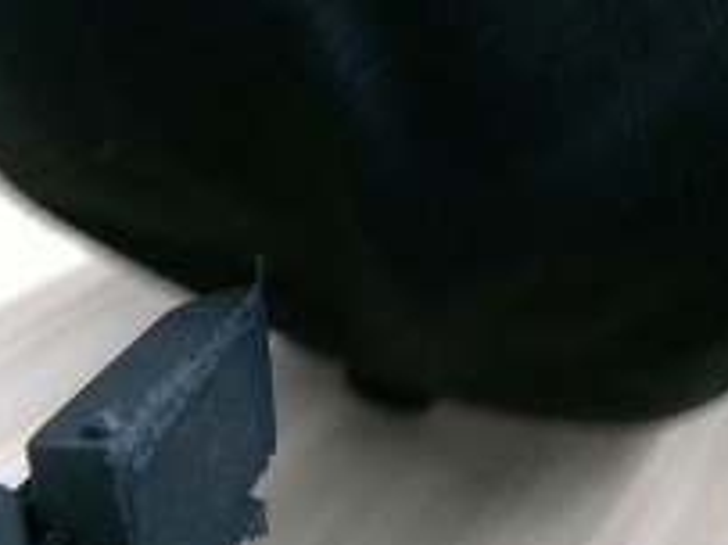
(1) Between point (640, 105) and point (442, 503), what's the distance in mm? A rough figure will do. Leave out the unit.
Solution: 164
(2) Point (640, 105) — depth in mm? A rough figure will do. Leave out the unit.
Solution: 94
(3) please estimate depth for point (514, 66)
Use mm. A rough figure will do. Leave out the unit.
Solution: 95
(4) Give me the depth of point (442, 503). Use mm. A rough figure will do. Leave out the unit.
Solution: 230
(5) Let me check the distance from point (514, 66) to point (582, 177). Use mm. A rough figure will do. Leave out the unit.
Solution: 17
